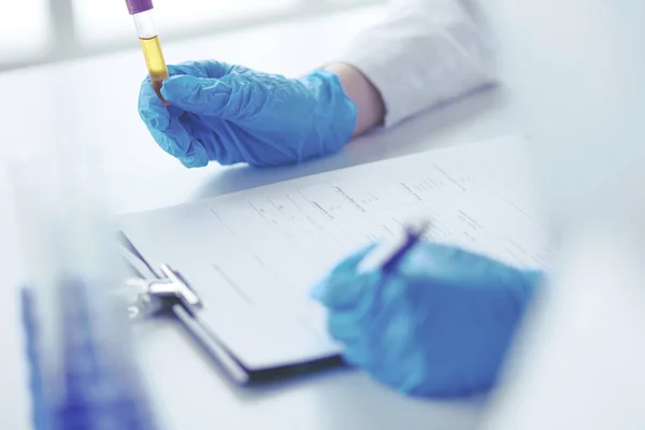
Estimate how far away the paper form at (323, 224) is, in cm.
89.4
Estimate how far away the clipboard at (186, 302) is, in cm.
82.6
